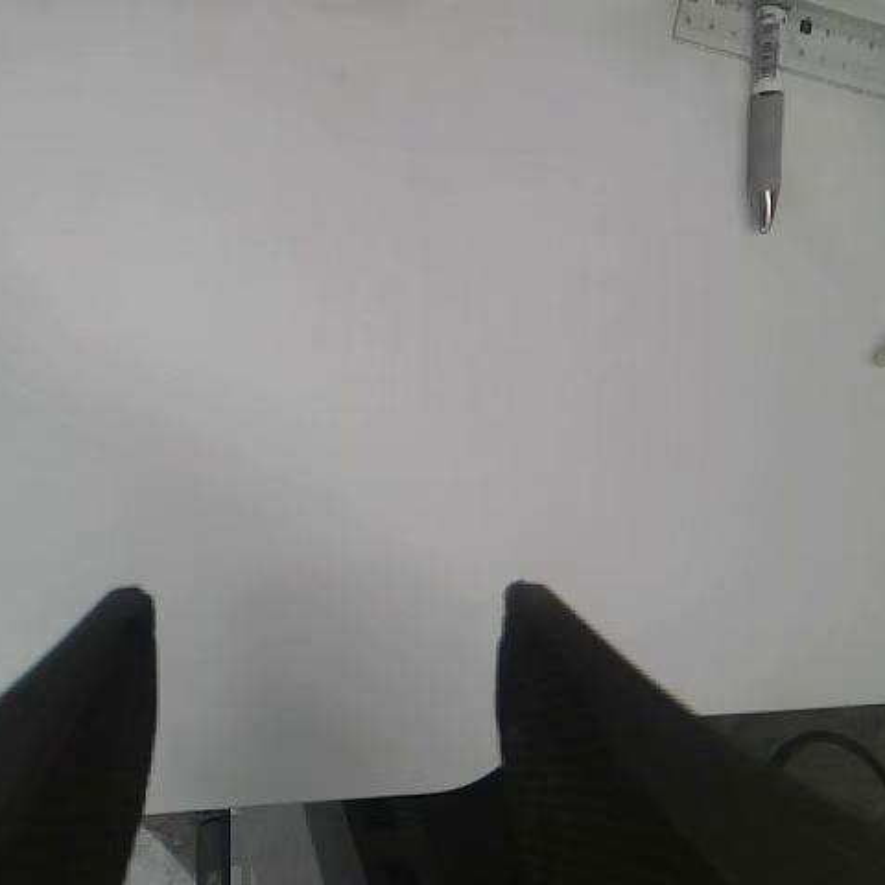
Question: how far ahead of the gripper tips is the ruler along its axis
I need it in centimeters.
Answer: The forward distance from the fingertips along the approach axis to the ruler is 30.4 centimetres.

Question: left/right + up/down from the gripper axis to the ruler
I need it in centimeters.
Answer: To aim the arm at the ruler, jog it 21.0 centimetres to the right and 7.8 centimetres up.

